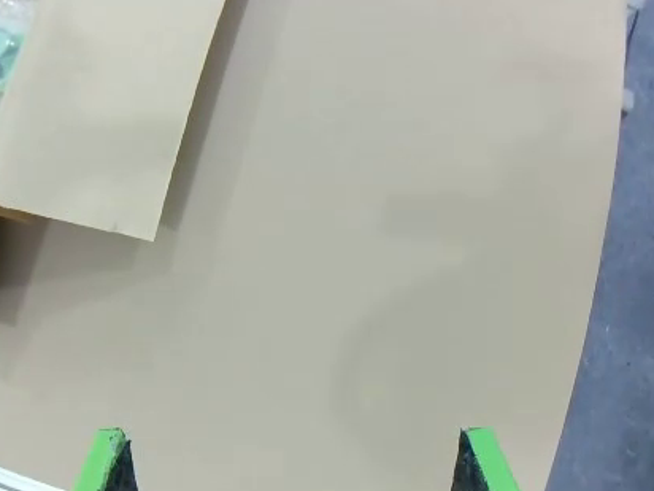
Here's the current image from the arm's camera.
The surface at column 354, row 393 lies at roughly 42.1 centimeters from the camera.
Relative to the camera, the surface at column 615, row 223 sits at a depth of 135.4 centimeters.
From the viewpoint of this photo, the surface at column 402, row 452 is 42.0 centimeters away.
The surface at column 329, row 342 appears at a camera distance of 42.3 centimeters.
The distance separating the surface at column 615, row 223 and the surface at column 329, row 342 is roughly 119.7 centimeters.
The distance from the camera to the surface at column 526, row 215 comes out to 43.5 centimeters.
